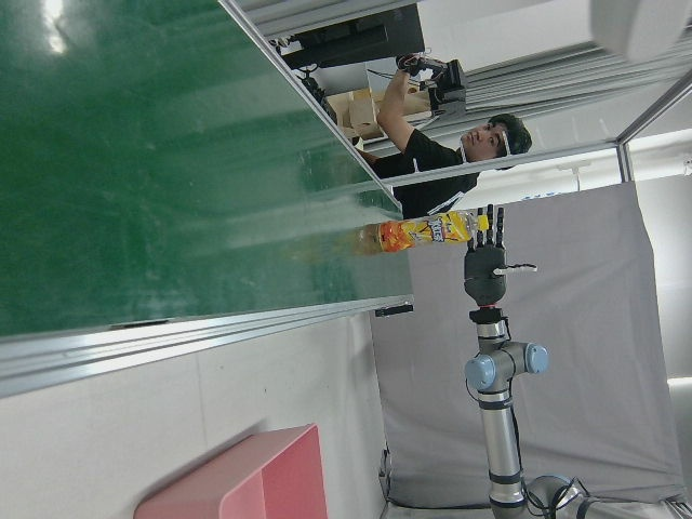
- how much further is pixel <523, 360> than pixel <186, 221> from the cam
- The range offset of pixel <523, 360> beyond pixel <186, 221> is 0.94m.
- If you stretched a string from pixel <282, 120> straight to pixel <617, 311>, how long would it be?
- The distance of pixel <282, 120> from pixel <617, 311> is about 1.44m.
- What distance separates pixel <617, 311> from the camera?
- As far as I can tell, pixel <617, 311> is 1.57m from the camera.
- I want to know how far pixel <569, 216> is from the camera.
- From the lens, pixel <569, 216> is about 1.62m away.
- Report the depth value at pixel <241, 149>.
- Relative to the camera, pixel <241, 149> sits at a depth of 0.39m.
- which is deeper pixel <282, 120> or pixel <436, 481>
- Of pixel <282, 120> and pixel <436, 481>, the more distant from the viewpoint is pixel <436, 481>.
- How far is pixel <436, 481> located from pixel <523, 360>?
- The actual distance between pixel <436, 481> and pixel <523, 360> is close to 0.64m.
